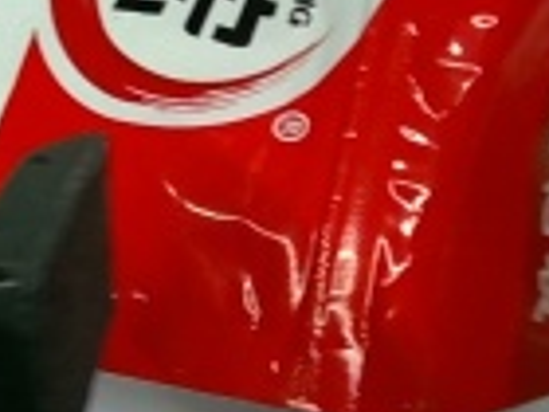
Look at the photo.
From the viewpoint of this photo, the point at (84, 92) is 135 mm away.
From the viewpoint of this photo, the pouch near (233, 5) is 140 mm away.
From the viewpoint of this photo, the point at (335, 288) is 118 mm away.
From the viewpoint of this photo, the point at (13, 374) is 71 mm away.
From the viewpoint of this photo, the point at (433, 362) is 112 mm away.
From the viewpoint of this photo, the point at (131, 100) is 133 mm away.
